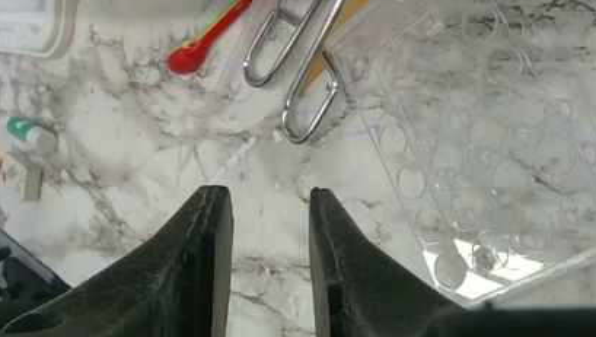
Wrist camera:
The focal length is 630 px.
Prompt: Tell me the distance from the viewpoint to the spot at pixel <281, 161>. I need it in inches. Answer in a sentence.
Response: The depth is 14 inches.

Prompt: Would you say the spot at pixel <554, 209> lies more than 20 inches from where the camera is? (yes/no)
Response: no

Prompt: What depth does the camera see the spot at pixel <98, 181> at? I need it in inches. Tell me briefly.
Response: Looks like 20 inches.

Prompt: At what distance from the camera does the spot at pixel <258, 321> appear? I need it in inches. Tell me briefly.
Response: 15 inches from the camera.

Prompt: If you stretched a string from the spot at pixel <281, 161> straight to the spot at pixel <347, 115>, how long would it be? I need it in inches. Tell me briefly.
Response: Best guess: 2 inches.

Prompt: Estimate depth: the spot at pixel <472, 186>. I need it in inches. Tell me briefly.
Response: Approximately 11 inches.

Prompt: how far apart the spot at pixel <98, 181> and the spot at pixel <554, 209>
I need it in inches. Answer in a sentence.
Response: My estimate is 14 inches.

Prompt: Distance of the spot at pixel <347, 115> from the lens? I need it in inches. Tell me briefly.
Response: Around 13 inches.

